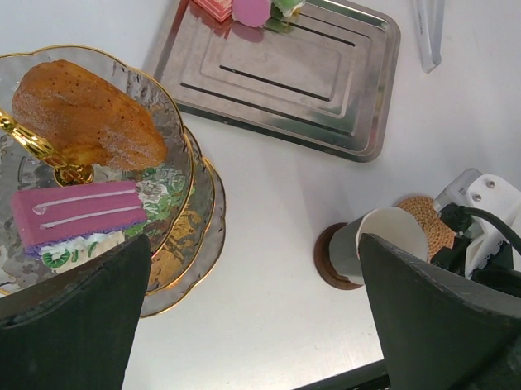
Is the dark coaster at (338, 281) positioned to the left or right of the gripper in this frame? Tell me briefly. Pretty sure it's right.
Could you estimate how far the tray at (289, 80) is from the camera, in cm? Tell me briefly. 52.6 cm, roughly.
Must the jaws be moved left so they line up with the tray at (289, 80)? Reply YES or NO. NO
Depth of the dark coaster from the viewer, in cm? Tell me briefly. About 47.1 cm from the camera.
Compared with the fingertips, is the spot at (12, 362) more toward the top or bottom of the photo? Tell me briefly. The spot at (12, 362) is nearer the bottom of the photo than the fingertips.
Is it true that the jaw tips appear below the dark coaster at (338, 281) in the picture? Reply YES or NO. NO.
